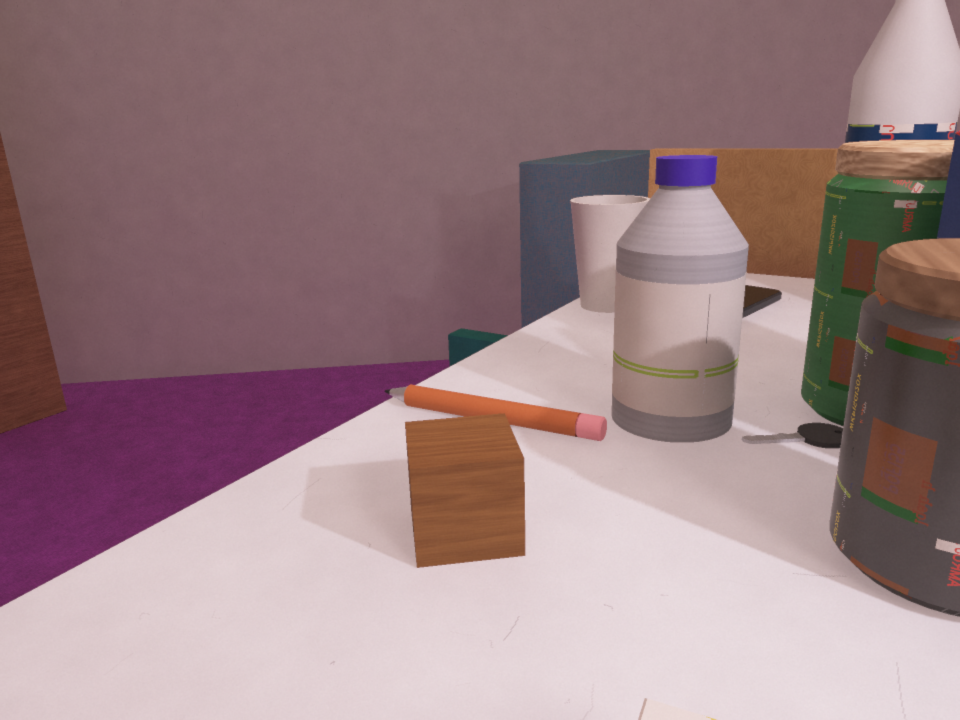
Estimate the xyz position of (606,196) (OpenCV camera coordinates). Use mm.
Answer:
(114, -147, 646)

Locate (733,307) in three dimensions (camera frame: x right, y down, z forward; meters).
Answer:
(0.129, -0.027, 0.366)

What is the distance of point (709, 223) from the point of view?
0.355 meters

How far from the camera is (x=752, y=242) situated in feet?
2.567

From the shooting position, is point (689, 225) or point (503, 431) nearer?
point (503, 431)

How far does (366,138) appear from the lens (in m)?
2.826

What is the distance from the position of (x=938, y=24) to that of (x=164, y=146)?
2780 mm

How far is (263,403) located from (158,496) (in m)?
0.700

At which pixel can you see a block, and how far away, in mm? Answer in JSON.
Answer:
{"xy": [465, 489], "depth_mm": 277}

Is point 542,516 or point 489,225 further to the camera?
point 489,225

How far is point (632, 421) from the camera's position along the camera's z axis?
0.392 meters

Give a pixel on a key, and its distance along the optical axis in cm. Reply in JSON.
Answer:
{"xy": [804, 434], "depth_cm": 38.0}

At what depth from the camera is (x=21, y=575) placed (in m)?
1.747

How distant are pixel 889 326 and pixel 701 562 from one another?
0.367ft

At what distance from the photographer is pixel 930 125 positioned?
0.535m

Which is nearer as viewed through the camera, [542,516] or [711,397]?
[542,516]

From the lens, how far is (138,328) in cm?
297.9

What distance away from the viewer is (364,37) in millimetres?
2708

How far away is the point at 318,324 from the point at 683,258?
2.812 meters
